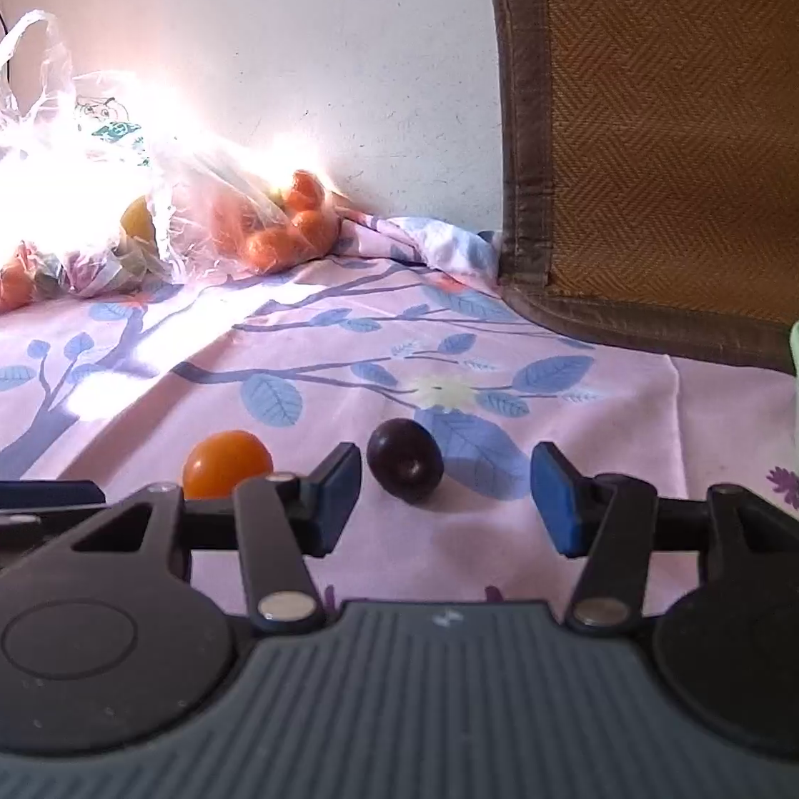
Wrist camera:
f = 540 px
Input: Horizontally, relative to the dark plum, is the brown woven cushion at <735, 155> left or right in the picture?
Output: right
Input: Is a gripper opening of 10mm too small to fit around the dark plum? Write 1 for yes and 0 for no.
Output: 1
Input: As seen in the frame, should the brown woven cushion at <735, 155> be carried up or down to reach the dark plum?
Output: down
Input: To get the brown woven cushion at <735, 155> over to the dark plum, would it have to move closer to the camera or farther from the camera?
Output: closer
